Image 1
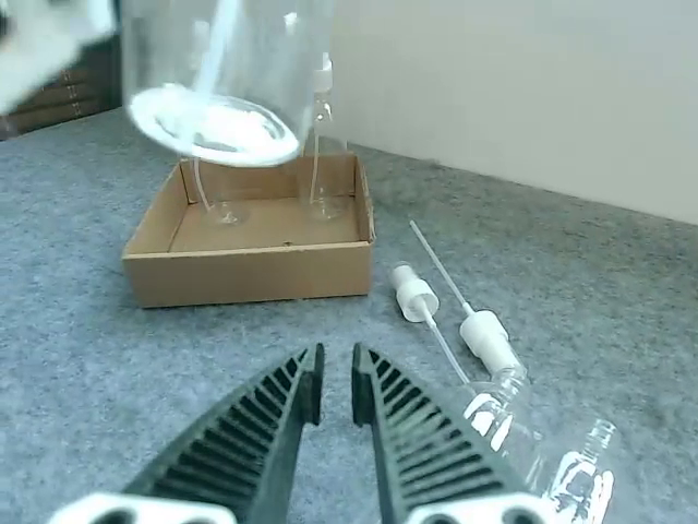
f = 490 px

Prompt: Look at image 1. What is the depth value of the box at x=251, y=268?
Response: Approximately 304 millimeters.

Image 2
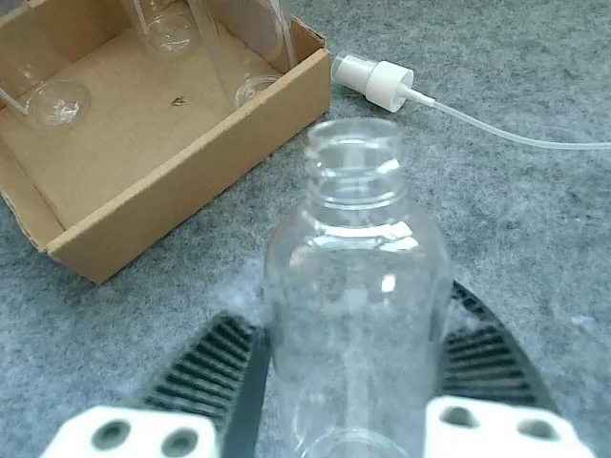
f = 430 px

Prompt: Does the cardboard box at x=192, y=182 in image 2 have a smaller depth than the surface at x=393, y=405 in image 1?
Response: No.

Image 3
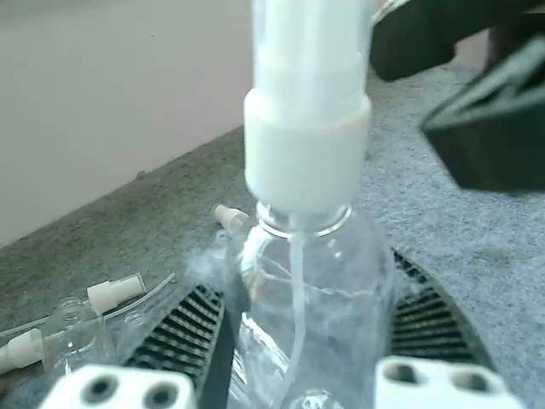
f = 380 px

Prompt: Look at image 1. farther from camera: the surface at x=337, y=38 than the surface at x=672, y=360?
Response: Yes.

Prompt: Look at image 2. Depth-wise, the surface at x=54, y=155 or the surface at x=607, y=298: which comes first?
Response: The surface at x=607, y=298.

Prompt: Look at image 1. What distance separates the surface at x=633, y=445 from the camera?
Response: Approximately 232 millimeters.

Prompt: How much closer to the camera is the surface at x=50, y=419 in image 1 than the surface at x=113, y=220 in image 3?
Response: 169 millimeters.

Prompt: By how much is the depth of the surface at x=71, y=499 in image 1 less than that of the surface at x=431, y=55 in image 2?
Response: 35 millimeters.

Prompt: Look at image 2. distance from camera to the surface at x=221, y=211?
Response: Approximately 217 millimeters.

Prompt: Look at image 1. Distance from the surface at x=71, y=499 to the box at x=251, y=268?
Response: Approximately 146 millimeters.

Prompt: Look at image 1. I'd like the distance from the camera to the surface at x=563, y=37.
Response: Approximately 382 millimeters.

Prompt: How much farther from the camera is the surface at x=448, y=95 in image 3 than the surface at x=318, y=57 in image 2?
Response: 331 millimeters.

